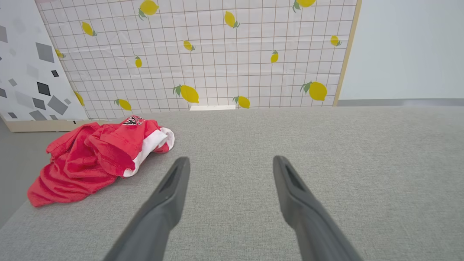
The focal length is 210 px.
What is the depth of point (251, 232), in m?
0.239
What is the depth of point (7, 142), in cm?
115.7
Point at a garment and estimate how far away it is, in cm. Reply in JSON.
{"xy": [99, 153], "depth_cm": 29.2}
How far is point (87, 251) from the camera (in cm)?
23.8
